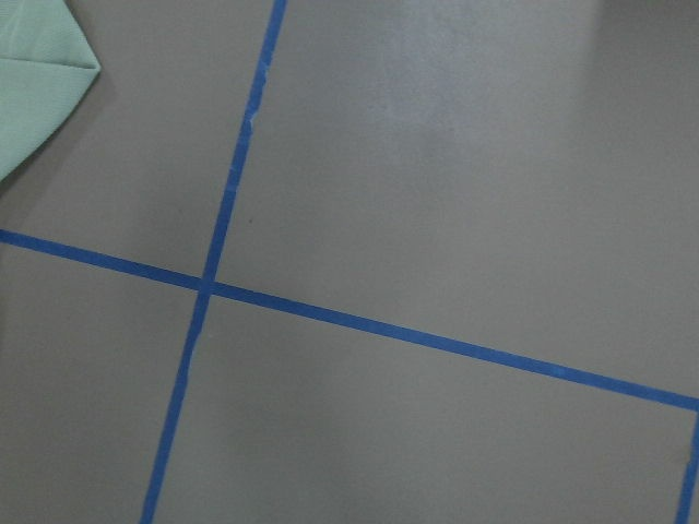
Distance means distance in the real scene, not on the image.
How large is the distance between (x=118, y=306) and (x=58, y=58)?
19.6 cm

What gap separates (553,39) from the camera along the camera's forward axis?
1.322 ft

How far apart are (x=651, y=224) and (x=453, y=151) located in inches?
6.58

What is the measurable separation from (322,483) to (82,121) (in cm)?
33.6

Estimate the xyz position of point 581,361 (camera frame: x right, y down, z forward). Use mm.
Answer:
(180, 79, 394)

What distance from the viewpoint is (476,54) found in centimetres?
40.1

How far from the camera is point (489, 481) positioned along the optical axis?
1.278ft

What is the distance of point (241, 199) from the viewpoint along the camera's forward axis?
39.3cm

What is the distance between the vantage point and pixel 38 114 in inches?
14.93

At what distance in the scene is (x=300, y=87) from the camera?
397 mm

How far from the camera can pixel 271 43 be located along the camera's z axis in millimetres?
398

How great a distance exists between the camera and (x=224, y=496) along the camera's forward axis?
0.384m

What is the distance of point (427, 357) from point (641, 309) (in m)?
0.173

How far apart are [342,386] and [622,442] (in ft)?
0.730

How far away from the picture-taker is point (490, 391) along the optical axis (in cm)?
39.2

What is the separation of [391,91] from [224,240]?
0.578 feet

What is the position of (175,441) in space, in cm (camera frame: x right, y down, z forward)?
(-13.4, 13.8, 38.5)

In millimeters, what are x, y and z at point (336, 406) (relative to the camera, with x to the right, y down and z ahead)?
(-11, 113, 389)
